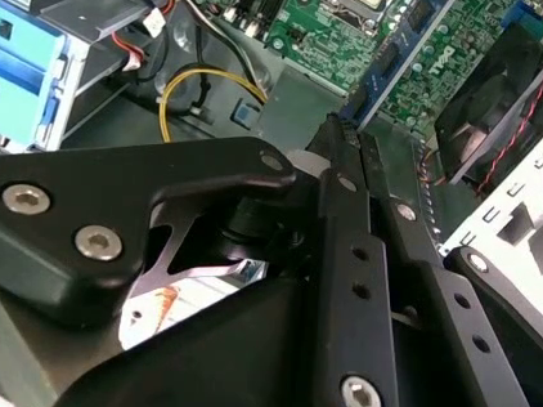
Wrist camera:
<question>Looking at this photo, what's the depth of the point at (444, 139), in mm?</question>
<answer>357</answer>
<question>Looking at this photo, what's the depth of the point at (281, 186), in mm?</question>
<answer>112</answer>
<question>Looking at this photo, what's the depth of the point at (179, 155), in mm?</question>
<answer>104</answer>
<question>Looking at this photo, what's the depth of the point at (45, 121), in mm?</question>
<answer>327</answer>
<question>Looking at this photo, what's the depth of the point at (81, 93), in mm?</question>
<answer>354</answer>
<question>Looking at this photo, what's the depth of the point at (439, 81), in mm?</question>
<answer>415</answer>
